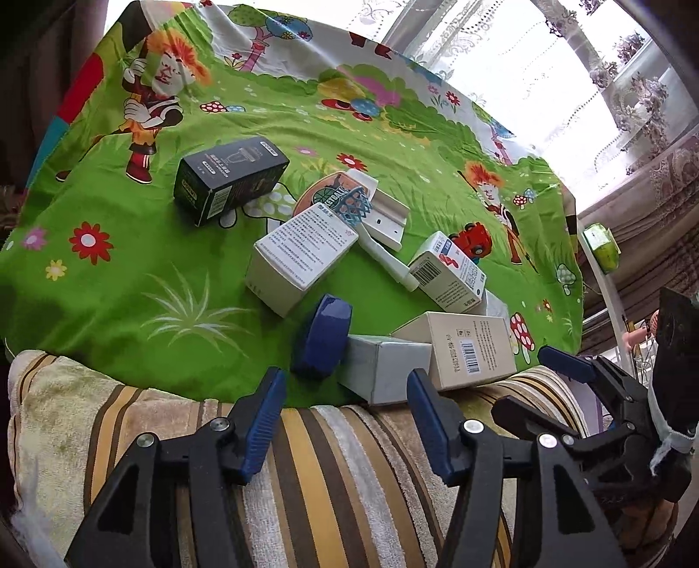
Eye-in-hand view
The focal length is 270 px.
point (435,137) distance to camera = 0.443 m
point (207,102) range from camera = 0.242 m
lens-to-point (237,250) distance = 0.181 m
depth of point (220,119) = 0.234 m
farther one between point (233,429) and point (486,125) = point (486,125)
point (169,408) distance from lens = 0.092 m
